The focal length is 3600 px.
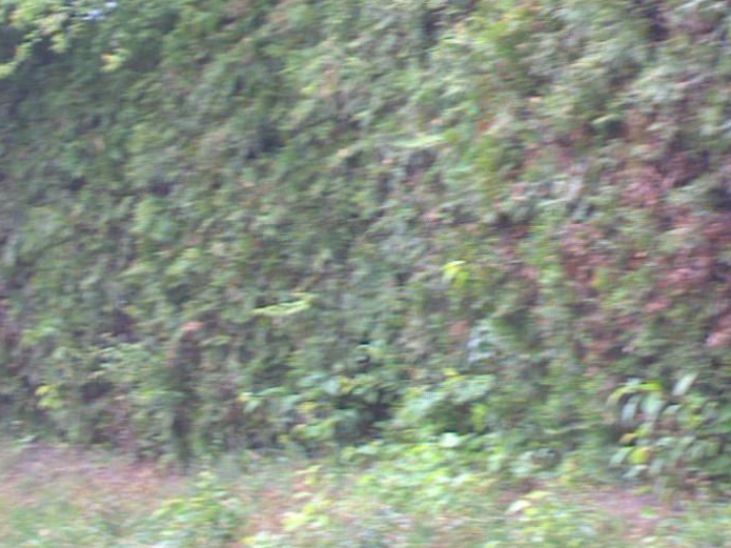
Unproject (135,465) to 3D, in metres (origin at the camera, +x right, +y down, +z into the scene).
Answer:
(-1.25, 1.04, 19.61)

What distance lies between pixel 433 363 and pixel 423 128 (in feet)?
3.52

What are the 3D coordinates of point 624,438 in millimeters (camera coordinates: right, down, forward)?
(992, 625, 13790)

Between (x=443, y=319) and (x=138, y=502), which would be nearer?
(x=443, y=319)

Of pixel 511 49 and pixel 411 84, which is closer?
pixel 511 49

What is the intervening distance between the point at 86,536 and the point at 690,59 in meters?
6.90

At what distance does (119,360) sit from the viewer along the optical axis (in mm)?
19797

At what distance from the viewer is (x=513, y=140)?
14.5 m

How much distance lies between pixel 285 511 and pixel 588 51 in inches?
168

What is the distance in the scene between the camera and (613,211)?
533 inches

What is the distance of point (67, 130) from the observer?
20.3 metres

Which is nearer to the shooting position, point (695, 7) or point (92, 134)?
point (695, 7)

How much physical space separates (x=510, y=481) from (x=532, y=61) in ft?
6.74

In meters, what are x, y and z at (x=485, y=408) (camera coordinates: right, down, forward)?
(0.51, 0.56, 15.20)

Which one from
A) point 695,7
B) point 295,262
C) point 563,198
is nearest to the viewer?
point 695,7

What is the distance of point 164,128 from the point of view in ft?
62.7

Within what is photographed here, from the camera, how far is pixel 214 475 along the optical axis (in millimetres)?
19054

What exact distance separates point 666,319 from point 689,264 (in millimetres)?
255

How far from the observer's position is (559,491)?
48.1ft

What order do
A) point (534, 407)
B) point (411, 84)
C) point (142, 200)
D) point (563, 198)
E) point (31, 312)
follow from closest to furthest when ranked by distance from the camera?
point (563, 198), point (534, 407), point (411, 84), point (142, 200), point (31, 312)

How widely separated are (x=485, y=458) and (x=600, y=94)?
2.26 metres

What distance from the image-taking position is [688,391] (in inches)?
519

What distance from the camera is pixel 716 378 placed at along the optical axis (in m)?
12.9
